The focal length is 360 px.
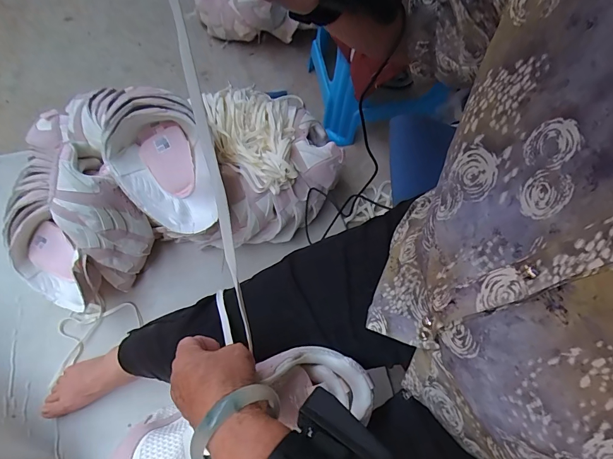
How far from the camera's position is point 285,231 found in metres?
0.759

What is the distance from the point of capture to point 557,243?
0.195 m

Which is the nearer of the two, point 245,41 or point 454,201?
point 454,201

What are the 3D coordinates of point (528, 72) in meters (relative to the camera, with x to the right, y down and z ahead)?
(0.130, -0.092, 0.213)

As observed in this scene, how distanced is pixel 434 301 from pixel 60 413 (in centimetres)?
73.9

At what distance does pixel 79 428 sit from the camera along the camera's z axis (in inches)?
26.86

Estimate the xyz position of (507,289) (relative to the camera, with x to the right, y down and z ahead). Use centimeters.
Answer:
(11.8, 3.5, 21.3)

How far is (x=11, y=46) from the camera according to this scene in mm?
1042

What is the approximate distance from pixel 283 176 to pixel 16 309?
618 mm

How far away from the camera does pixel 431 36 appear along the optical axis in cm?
31.4

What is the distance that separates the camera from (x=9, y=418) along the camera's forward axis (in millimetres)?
648

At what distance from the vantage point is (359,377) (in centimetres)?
35.8

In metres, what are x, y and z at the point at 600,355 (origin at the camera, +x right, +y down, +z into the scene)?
(0.141, 0.061, 0.174)

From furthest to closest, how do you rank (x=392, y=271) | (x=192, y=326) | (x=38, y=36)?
(x=38, y=36) → (x=192, y=326) → (x=392, y=271)

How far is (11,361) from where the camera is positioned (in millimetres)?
705

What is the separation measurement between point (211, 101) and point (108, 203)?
0.311m

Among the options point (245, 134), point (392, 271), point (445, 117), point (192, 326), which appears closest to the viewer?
point (392, 271)

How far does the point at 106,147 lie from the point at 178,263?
0.911 feet

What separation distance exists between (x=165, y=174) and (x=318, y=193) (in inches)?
11.18

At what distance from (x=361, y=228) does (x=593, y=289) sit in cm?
26.6

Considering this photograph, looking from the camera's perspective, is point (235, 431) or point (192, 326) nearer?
point (235, 431)

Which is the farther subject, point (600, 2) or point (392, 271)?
point (392, 271)

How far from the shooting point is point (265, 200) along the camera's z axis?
0.705m
